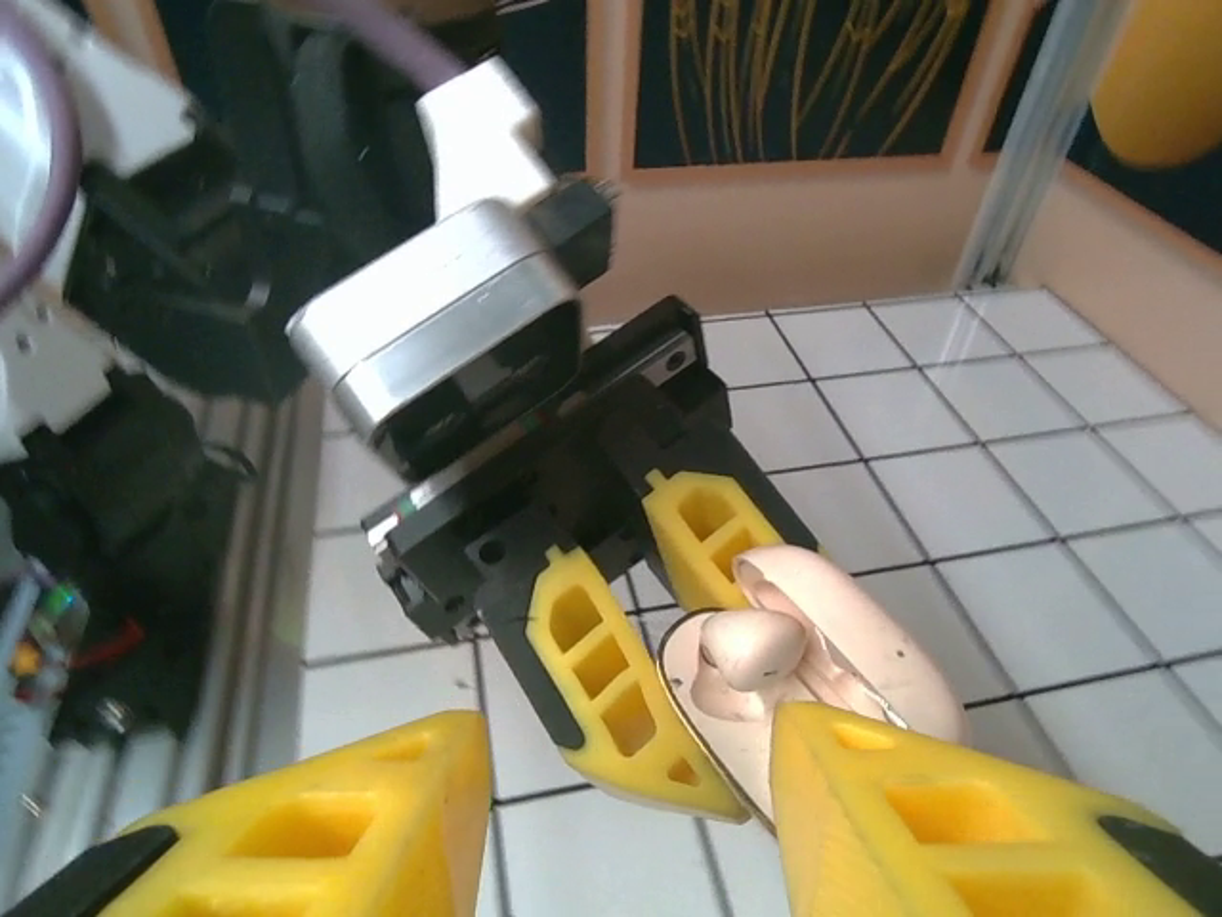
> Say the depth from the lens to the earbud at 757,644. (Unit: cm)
13.5
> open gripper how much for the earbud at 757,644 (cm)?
1.9
